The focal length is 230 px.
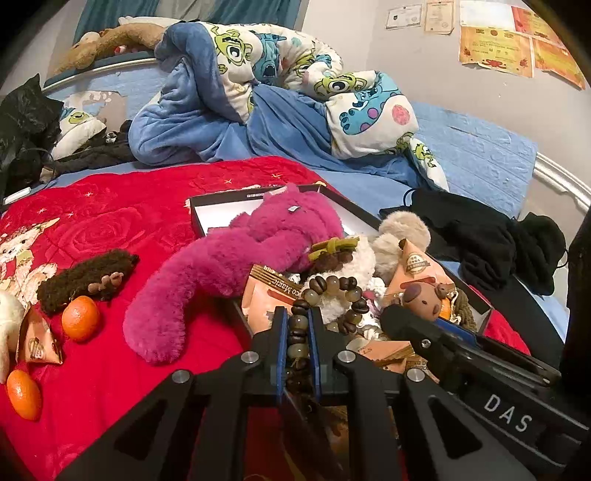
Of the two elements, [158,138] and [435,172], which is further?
[435,172]

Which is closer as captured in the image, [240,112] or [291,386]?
[291,386]

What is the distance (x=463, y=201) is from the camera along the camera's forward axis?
384 millimetres

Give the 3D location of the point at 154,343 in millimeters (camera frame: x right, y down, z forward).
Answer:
(-87, 55, 110)

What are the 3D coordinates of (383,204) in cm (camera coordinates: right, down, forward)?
(20.7, -11.7, 49.9)

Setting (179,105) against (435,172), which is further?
(435,172)

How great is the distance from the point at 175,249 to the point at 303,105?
0.730 m

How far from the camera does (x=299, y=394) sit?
9.6 centimetres

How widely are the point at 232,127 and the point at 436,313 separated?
29.07 inches

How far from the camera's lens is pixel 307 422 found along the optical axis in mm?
86

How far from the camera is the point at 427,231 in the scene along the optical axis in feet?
0.687

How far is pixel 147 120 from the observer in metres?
0.499

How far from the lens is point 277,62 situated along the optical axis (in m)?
0.697

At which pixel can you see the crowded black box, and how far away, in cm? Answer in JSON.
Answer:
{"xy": [484, 309], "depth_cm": 17.0}

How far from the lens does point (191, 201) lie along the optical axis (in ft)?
0.835

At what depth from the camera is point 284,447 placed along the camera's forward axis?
0.095 m

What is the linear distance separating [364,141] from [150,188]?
66.8 centimetres

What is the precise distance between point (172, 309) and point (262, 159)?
0.540 metres

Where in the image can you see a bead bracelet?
(334, 296)
